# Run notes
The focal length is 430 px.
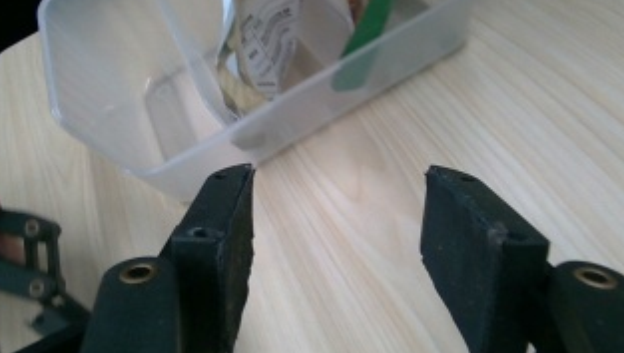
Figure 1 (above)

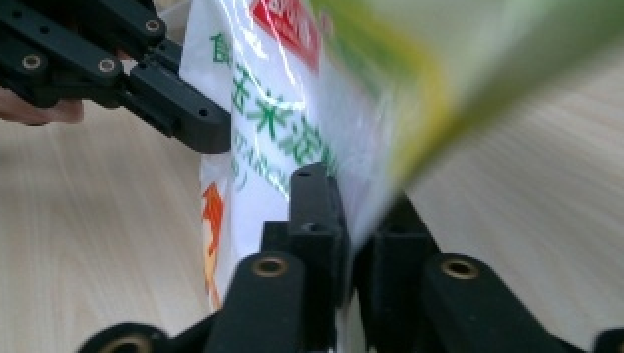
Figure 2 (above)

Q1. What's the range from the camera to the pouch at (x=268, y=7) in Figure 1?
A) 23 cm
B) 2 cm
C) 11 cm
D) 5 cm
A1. A) 23 cm

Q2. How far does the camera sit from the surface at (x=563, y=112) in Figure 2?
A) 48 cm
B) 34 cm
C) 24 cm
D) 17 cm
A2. C) 24 cm

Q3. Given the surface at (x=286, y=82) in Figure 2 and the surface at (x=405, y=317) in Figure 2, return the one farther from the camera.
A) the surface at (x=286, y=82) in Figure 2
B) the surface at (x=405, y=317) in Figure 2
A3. A) the surface at (x=286, y=82) in Figure 2

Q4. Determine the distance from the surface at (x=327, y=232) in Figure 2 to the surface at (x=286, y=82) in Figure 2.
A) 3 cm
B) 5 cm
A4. B) 5 cm

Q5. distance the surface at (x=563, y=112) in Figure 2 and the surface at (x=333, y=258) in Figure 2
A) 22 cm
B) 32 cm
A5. A) 22 cm

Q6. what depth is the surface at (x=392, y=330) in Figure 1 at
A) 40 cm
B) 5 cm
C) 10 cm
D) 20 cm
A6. D) 20 cm

